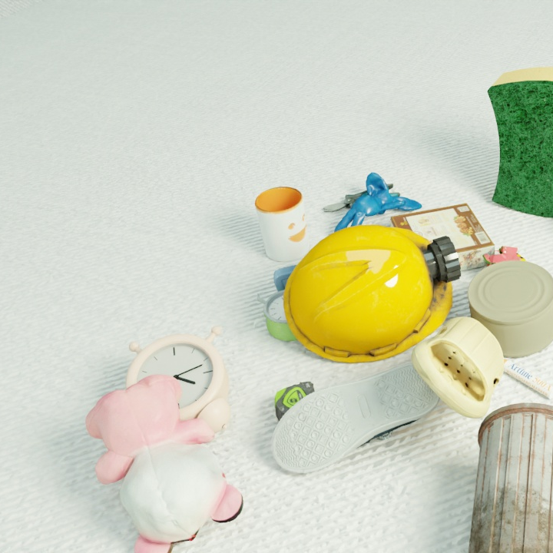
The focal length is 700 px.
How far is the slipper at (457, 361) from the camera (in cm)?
87.0
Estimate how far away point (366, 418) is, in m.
0.847
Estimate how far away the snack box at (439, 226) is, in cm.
120.4
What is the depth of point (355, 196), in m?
1.343
